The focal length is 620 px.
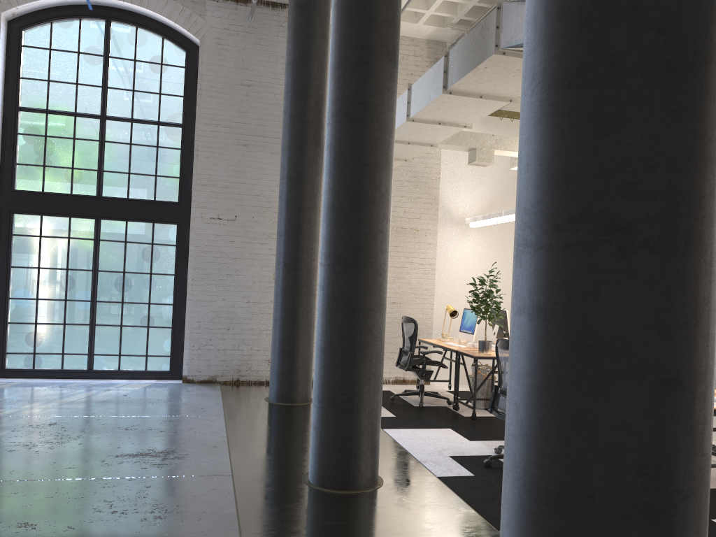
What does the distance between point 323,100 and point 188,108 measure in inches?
90.4

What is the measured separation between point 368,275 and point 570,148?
9.81ft

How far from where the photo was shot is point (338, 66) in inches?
179

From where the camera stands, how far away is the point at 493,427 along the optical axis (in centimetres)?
672

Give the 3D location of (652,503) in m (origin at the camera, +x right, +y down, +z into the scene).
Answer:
(0.69, 0.53, 1.46)

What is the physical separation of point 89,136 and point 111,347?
9.60ft

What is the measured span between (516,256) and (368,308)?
280 centimetres

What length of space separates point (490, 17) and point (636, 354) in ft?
10.4

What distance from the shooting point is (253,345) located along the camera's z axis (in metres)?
8.76

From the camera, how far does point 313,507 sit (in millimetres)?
4120

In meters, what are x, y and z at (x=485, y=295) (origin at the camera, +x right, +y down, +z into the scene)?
(1.47, 0.20, 7.12)

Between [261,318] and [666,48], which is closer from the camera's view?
[666,48]

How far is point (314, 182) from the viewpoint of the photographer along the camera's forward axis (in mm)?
7549

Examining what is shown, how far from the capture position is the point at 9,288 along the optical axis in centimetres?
827

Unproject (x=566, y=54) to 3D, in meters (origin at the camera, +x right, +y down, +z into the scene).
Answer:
(0.53, -0.56, 1.57)

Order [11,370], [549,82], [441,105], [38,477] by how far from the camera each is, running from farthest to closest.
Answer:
[11,370], [441,105], [38,477], [549,82]

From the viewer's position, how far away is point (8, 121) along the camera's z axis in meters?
8.24

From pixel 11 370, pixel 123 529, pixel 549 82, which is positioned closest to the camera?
pixel 549 82

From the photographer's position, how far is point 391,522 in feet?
12.9

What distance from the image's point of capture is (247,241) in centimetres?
873

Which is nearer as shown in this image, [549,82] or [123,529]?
[549,82]

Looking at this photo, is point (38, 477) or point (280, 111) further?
point (280, 111)

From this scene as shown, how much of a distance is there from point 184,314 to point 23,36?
14.1 feet
